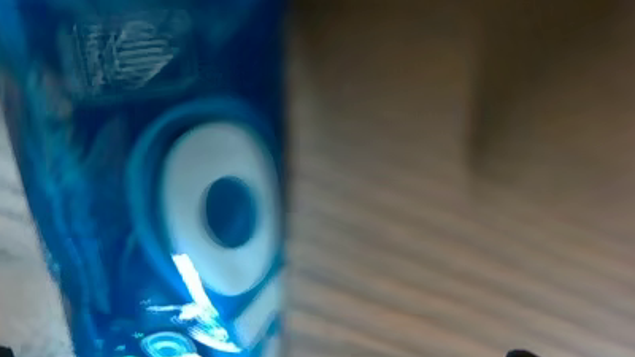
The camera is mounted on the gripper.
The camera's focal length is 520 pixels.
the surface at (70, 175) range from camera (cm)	7
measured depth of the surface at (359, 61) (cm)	11
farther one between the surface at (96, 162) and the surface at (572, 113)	surface at (572, 113)
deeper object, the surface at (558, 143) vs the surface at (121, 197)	surface at (558, 143)
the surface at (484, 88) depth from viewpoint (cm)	12
